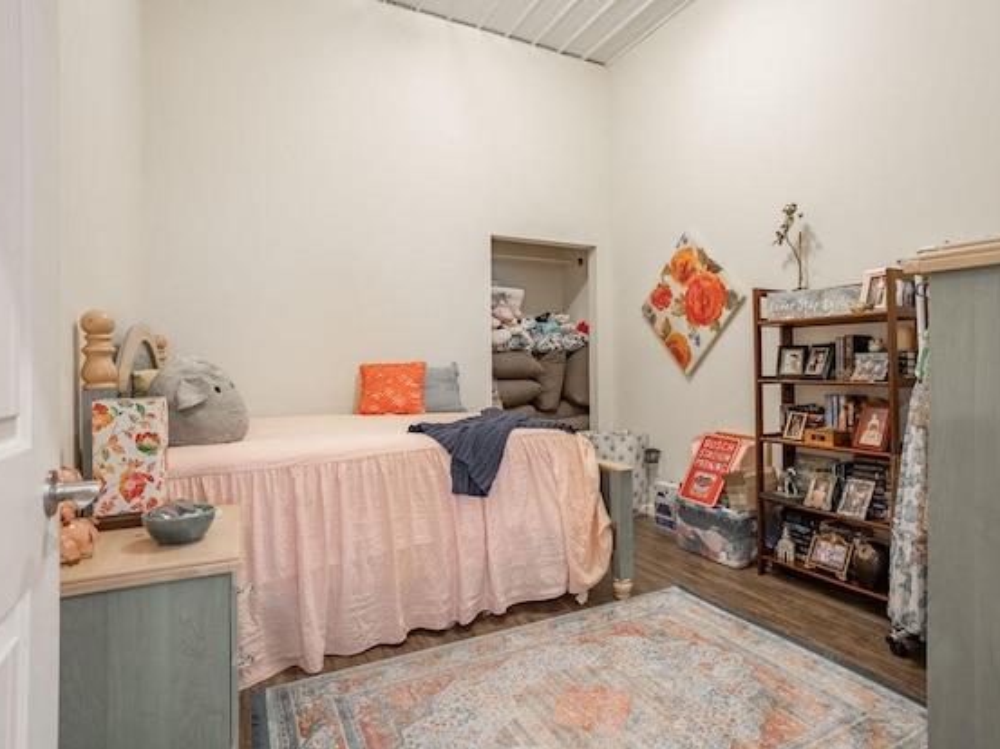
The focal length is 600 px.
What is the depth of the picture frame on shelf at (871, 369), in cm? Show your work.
Opposite edges: (852, 372), (887, 371)
Real span: about 15.5 cm
Span in the image = sqrt((887 - 852)^2 + (372 - 371)^2) = 35 px
Depth = focal length * real span / span in the image = 600 * 15.5 / 35 = 265.7 cm
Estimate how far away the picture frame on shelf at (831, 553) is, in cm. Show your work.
Opposite edges: (835, 531), (826, 572)
Real span: about 19.3 cm
Span in the image = sqrt((835 - 826)^2 + (572 - 531)^2) = 42 px
Depth = focal length * real span / span in the image = 600 * 19.3 / 42 = 275.7 cm
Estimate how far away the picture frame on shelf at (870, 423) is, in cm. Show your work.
Opposite edges: (870, 400), (870, 451)
Real span: about 22.0 cm
Span in the image = 451 - 400 = 51 px
Depth = focal length * real span / span in the image = 600 * 22.0 / 51 = 258.8 cm
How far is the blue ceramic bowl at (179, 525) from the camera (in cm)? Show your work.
Opposite edges: (143, 526), (216, 512)
Real span: about 18.2 cm
Span in the image = sqrt((216 - 143)^2 + (526 - 512)^2) = 74 px
Depth = focal length * real span / span in the image = 600 * 18.2 / 74 = 147.6 cm
